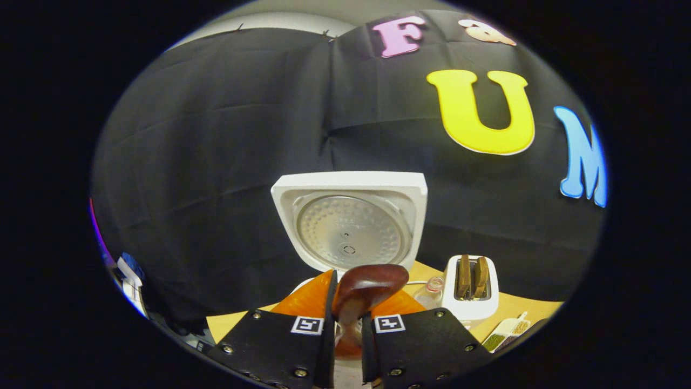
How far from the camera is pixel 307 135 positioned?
83.6cm

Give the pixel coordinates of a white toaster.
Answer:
(471, 300)

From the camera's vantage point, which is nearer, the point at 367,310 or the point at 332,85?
the point at 367,310

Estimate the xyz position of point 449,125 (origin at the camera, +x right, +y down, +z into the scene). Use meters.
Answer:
(0.297, -0.239, 0.392)

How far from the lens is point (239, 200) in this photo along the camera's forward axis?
0.74m

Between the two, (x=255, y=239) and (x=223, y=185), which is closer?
(x=223, y=185)

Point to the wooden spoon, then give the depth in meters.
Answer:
(367, 289), 0.071 meters

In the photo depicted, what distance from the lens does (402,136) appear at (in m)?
0.53

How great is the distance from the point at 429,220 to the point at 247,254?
0.96m

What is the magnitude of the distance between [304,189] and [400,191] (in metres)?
0.13

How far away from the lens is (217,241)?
0.72 m

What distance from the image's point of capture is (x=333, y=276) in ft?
0.43

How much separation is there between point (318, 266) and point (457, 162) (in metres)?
0.48

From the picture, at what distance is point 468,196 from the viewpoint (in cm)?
41.9

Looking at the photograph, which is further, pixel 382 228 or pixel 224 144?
pixel 224 144

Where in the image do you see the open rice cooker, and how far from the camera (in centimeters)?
[351, 216], 25.3 centimeters

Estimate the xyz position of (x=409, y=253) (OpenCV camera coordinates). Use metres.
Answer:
(0.098, 0.096, 0.244)

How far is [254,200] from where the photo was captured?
31.04 inches

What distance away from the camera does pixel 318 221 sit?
27.9 centimetres

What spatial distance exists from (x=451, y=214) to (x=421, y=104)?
404 millimetres
